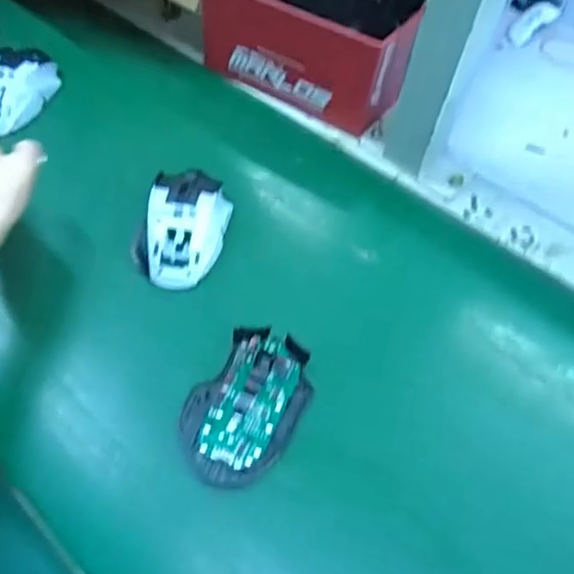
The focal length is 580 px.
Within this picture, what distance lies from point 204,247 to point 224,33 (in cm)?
23.7

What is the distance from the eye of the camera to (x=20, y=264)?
453 mm

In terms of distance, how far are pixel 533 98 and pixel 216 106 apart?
0.296 meters

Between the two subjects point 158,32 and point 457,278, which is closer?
point 457,278

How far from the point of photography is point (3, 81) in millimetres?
533

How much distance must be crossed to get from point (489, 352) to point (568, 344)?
0.169 feet

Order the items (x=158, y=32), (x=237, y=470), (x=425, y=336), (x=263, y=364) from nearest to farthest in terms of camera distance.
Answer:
(x=237, y=470), (x=263, y=364), (x=425, y=336), (x=158, y=32)

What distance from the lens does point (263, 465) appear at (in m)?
0.373

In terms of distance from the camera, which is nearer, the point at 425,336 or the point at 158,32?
the point at 425,336

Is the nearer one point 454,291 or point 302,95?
point 454,291

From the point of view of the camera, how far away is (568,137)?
1.936 feet

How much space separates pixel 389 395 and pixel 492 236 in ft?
0.494

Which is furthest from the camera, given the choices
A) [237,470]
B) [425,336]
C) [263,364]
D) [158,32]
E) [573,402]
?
[158,32]

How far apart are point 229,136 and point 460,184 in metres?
0.208

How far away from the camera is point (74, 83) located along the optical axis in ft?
1.936

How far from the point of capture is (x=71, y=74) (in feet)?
1.964

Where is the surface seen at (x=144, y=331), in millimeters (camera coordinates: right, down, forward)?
(-123, 39, 480)

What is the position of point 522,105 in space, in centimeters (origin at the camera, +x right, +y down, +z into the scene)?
(20.8, -16.2, 61.2)

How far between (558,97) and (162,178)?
38.6 centimetres

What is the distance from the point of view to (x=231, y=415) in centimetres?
38.4

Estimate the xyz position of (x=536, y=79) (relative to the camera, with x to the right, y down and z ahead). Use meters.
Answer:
(0.228, -0.191, 0.637)

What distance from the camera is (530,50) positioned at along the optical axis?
2.173 feet

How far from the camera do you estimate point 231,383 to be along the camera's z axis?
397 millimetres
